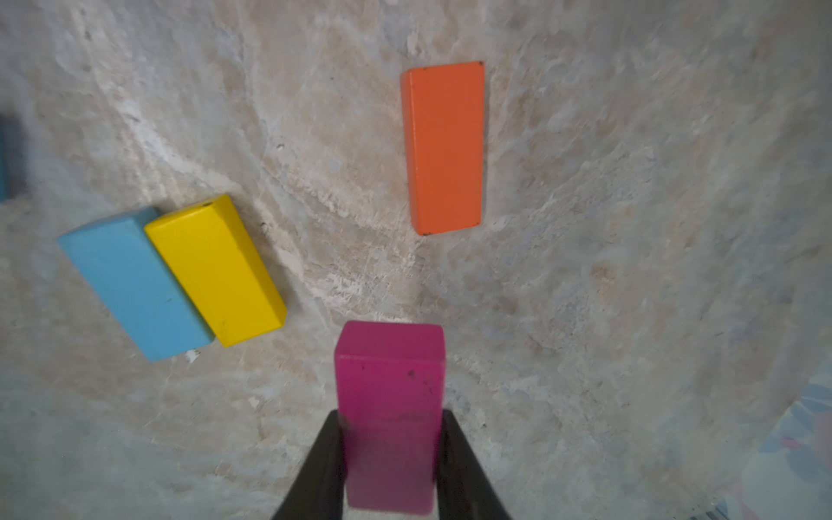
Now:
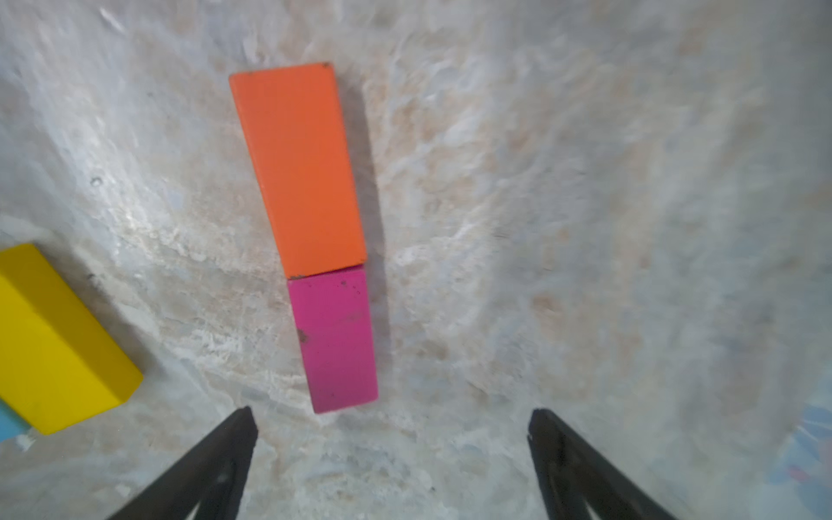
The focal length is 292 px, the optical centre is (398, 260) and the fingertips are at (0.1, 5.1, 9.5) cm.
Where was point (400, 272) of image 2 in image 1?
[492, 237]
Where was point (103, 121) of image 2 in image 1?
[294, 98]
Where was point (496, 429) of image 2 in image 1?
[544, 378]
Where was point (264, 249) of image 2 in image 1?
[392, 210]
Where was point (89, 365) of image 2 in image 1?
[264, 294]
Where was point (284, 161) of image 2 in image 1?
[434, 140]
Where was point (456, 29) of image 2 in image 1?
[572, 32]
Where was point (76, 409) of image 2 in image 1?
[250, 328]
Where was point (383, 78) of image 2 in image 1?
[508, 71]
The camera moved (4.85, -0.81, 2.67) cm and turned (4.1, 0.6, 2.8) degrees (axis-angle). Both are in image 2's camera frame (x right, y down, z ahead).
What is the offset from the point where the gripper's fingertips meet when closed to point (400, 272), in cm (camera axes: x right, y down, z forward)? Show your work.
Match in image 1: (492, 237)
Lens distortion: small
Without the rotation = (492, 237) rotated by (-4.1, -0.6, -2.8) degrees = (488, 254)
Disparity in x = 488 - 400 = 88 px
Pixels from centre = 488 - 398 = 90 px
Depth = (focal length * move right - pixels from centre * move ahead) / disparity = (292 * 4.85 - 90 * 2.67) / 88 = (1416.2 - 240.3) / 88 = 1175.9 / 88 = 13.4 cm
Right of the camera = (x - centre x) * depth / focal length = (400 - 398) * 13.4 / 292 = 0.1 cm
Down from the camera = (y - centre y) * depth / focal length = (272 - 260) * 13.4 / 292 = 0.6 cm
From the fingertips = (right, down, depth) - fingertips = (0.1, 0.6, 13.4) - (0.1, 5.1, 9.5) = (0.0, -4.5, 3.9) cm
Between the fingers? no
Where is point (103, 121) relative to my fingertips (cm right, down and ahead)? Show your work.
Match in image 1: (294, 98)
Lens distortion: small
Without the rotation = (294, 98) rotated by (-4.1, -0.6, -2.8) degrees = (287, 129)
Disparity in x = 287 - 103 = 184 px
Pixels from centre = 287 - 398 = -111 px
Depth = (focal length * move right - pixels from centre * move ahead) / disparity = (292 * 4.85 - (-111) * 2.67) / 184 = (1416.2 - (-296.37)) / 184 = 1712.57 / 184 = 9.3 cm
Right of the camera ~ -9.4 cm
Down from the camera ~ -4.2 cm
From the fingertips = (right, down, depth) - fingertips = (-9.4, -4.2, 9.3) - (0.1, 5.1, 9.5) = (-9.5, -9.3, -0.2) cm
Between the fingers? no
